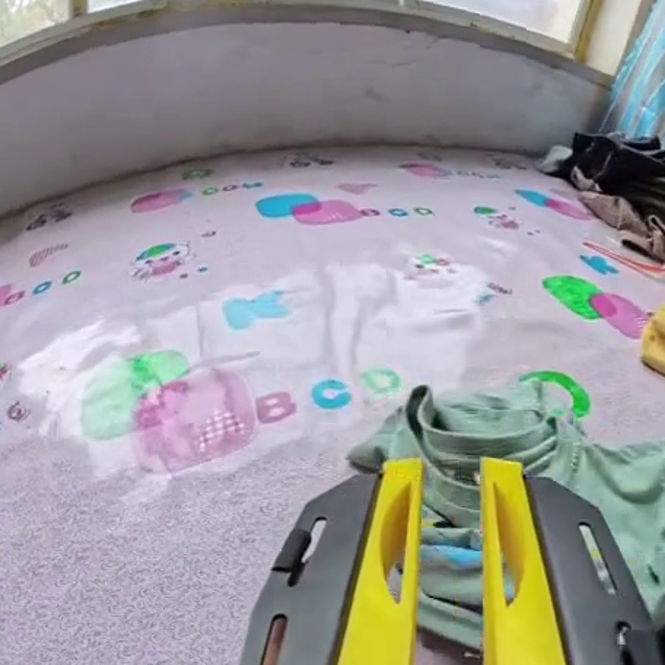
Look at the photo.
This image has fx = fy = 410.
Q: Is the spot at (174, 276) nearer to the camera than the spot at (366, 113), or the other way round?
Options: the spot at (174, 276) | the spot at (366, 113)
A: the spot at (174, 276)
Q: How far is the spot at (588, 156) from me, looking through this camera?
Options: 21.2 inches | 44.2 inches
A: 44.2 inches
Q: So how far away from us is the spot at (656, 133) in this picture?
Options: 76.6 inches | 124.1 inches | 47.2 inches | 201.3 inches
A: 47.2 inches
